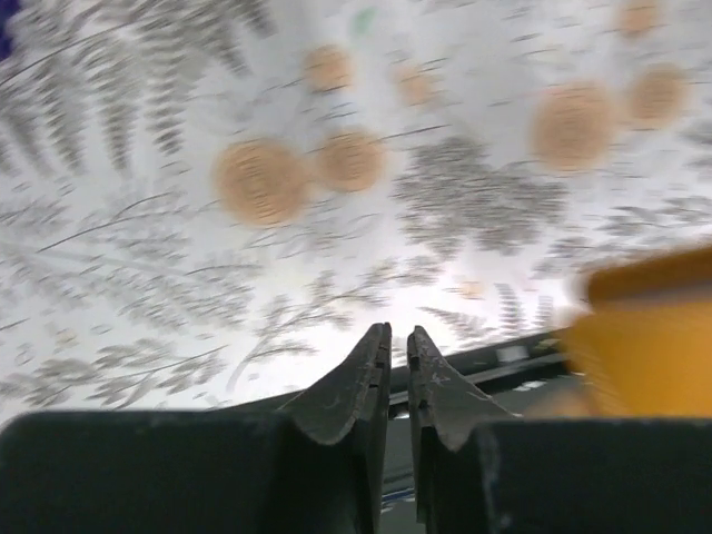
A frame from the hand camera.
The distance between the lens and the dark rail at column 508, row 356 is 27 centimeters.
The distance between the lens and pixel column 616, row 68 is 21 centimeters.
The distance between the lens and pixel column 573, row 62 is 21 centimeters.
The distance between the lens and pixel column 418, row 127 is 21 centimeters.
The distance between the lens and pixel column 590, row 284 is 9 centimeters.
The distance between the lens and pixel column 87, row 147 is 21 centimeters.
